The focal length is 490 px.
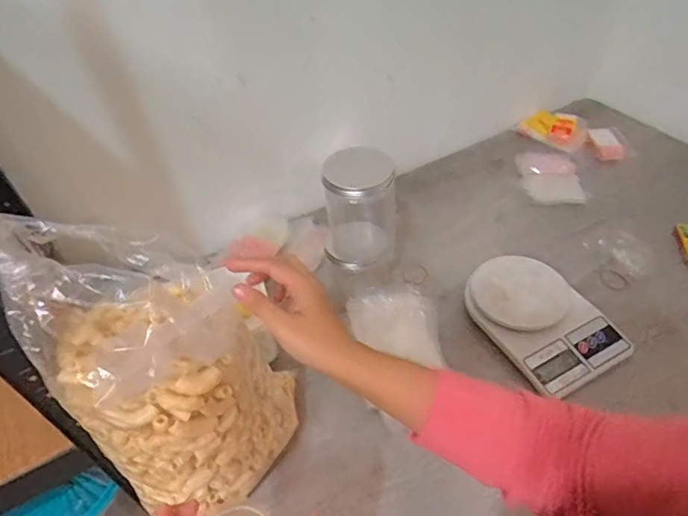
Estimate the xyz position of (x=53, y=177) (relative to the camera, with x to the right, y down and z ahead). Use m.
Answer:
(-0.388, -0.108, 0.654)

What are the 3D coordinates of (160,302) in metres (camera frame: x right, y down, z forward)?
(-0.172, 0.041, 0.456)

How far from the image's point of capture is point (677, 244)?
79.9 cm

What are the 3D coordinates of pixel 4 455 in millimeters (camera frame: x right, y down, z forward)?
(-372, 217, 536)

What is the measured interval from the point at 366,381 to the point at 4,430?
453 mm

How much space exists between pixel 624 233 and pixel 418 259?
0.349m

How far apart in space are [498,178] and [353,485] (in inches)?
24.14

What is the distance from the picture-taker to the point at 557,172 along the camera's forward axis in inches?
38.05

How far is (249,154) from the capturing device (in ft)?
2.757

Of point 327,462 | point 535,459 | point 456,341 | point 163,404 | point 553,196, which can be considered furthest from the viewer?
point 553,196

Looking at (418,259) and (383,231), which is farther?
(418,259)

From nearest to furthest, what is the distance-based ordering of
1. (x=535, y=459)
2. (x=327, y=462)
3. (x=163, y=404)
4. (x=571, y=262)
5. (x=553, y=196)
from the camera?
1. (x=535, y=459)
2. (x=163, y=404)
3. (x=327, y=462)
4. (x=571, y=262)
5. (x=553, y=196)

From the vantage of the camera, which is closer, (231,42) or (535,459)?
(535,459)

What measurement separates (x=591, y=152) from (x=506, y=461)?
2.761 ft

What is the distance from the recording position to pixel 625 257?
78.2cm

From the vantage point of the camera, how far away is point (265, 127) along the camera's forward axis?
31.23 inches

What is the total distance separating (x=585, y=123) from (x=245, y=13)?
766 mm

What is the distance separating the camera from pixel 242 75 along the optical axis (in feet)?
2.400

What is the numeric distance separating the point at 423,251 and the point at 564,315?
9.14 inches

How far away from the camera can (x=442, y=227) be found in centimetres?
83.9

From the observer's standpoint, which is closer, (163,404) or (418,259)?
(163,404)

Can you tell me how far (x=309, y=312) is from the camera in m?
0.383

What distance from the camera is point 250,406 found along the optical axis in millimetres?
471
